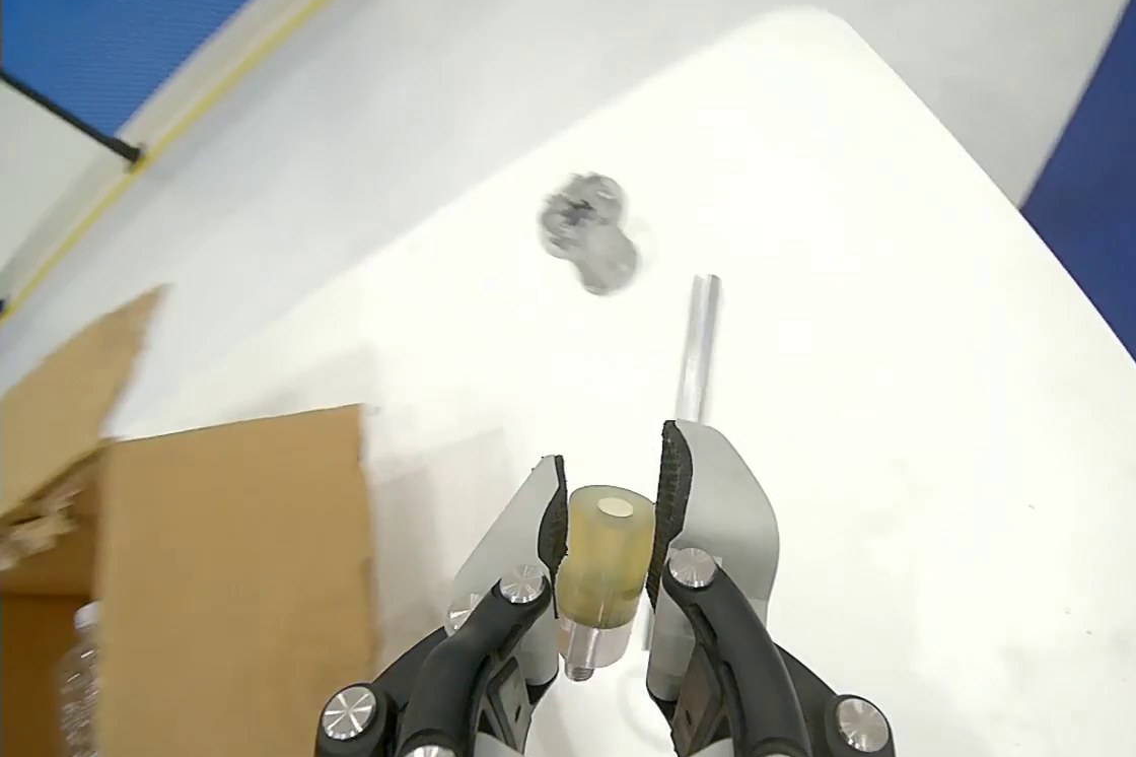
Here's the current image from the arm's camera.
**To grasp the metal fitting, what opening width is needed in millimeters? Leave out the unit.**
50

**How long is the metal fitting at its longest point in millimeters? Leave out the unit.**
70

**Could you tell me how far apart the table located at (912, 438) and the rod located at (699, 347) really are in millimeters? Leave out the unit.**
127

